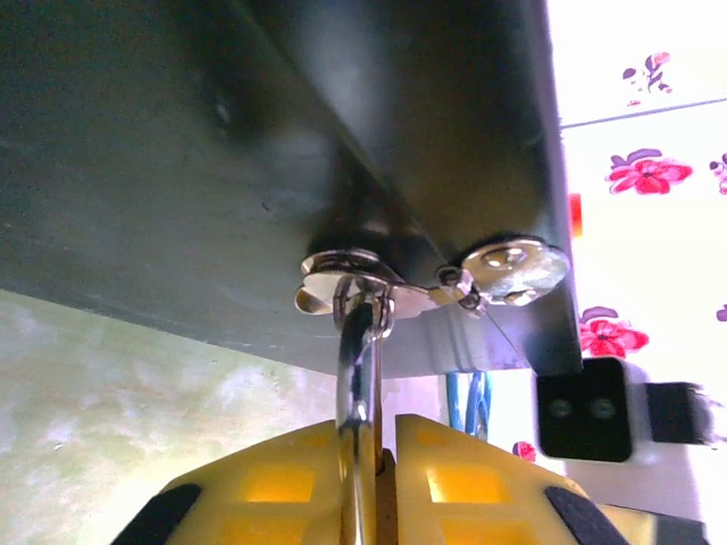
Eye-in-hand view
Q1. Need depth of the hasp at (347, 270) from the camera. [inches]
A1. approx. 3.2 inches

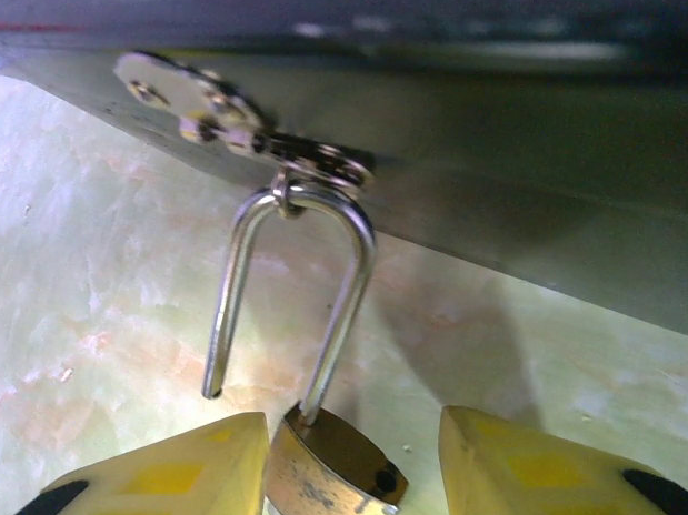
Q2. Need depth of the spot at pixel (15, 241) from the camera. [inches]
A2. approx. 10.3 inches

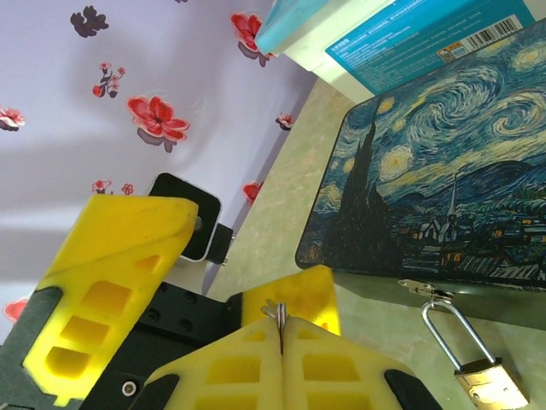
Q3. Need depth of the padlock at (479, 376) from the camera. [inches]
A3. approx. 7.8 inches

